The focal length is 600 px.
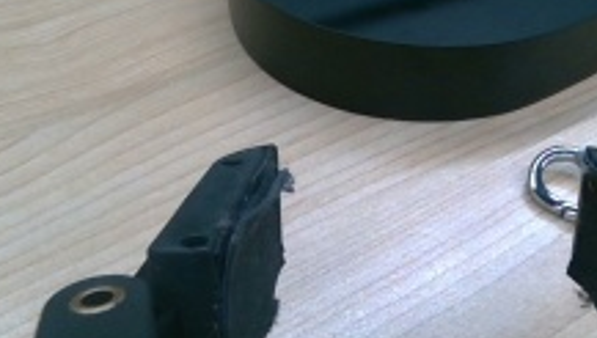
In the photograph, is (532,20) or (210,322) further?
(532,20)

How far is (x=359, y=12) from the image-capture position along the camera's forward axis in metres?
0.231

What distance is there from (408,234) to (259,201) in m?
0.087

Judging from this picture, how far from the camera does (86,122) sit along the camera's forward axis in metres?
0.203

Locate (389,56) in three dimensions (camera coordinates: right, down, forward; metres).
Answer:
(0.027, -0.033, 0.174)

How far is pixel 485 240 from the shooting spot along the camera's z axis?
0.159 meters

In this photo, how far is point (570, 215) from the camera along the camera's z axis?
0.160m

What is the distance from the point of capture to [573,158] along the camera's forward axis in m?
0.172

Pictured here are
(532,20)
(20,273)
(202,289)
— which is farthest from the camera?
(532,20)

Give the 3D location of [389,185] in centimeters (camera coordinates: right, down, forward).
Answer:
(2.7, 0.5, 17.5)

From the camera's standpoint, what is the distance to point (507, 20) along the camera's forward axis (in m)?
0.222

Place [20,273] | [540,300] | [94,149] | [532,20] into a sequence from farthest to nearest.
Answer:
[532,20] → [94,149] → [20,273] → [540,300]

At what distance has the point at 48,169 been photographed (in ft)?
0.626

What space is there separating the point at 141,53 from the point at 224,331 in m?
0.172

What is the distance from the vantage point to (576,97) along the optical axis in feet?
0.633

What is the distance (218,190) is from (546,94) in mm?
146

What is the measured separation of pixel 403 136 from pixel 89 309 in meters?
0.135

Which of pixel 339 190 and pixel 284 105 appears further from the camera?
pixel 284 105

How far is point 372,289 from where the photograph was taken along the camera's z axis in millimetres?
153

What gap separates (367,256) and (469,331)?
0.033 metres

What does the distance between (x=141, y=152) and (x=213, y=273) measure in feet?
0.422

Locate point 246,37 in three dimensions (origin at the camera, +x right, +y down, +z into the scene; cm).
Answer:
(-1.8, -4.7, 21.4)

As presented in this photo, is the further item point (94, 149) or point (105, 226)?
point (94, 149)
